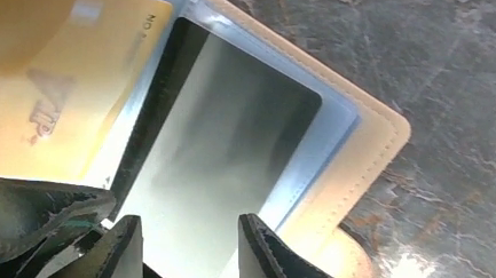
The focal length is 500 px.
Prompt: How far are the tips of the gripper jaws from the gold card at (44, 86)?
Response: 6.6cm.

